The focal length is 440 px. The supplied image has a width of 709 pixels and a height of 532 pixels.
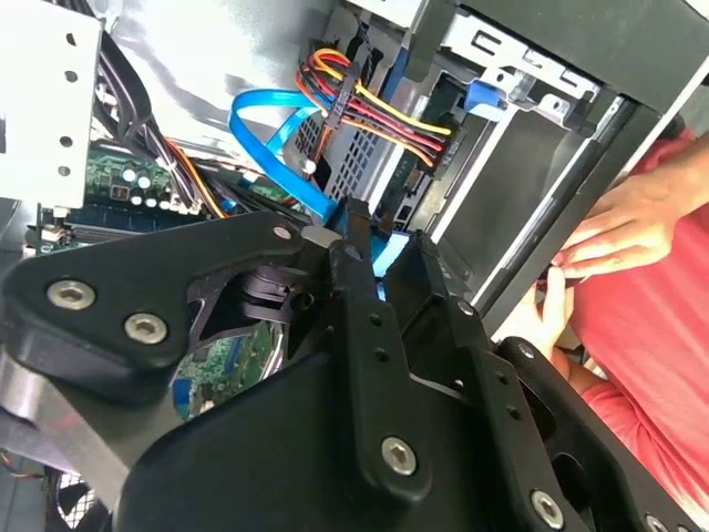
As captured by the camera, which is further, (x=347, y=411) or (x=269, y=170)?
(x=269, y=170)

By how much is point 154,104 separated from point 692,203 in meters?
0.563

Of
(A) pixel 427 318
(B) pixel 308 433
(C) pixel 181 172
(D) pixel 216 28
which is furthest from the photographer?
(D) pixel 216 28

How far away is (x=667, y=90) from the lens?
18.7cm

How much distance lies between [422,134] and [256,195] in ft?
0.427

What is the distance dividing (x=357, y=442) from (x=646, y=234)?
19.24 inches

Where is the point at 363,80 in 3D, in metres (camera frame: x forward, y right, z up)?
(0.229, 0.006, 0.096)

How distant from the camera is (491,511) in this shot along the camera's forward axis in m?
0.067

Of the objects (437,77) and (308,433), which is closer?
(308,433)

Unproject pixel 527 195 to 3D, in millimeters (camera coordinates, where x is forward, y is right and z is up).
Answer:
(231, 93, 36)

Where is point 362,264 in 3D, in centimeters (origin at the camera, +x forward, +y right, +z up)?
(11.5, 0.3, 0.0)

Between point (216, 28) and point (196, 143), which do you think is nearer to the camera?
point (216, 28)

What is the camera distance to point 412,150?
0.602ft

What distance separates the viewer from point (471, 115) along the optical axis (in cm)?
18.6

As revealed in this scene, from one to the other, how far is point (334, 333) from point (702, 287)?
742mm

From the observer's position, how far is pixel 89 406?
6.2 centimetres

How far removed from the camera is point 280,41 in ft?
0.936

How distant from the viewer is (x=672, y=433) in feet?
2.093

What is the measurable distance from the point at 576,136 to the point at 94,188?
0.942 ft

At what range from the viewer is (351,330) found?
0.084m

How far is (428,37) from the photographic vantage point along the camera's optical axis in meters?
0.144

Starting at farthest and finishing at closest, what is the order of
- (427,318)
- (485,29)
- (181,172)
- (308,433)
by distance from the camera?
(181,172) → (485,29) → (427,318) → (308,433)

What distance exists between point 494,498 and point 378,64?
0.204m
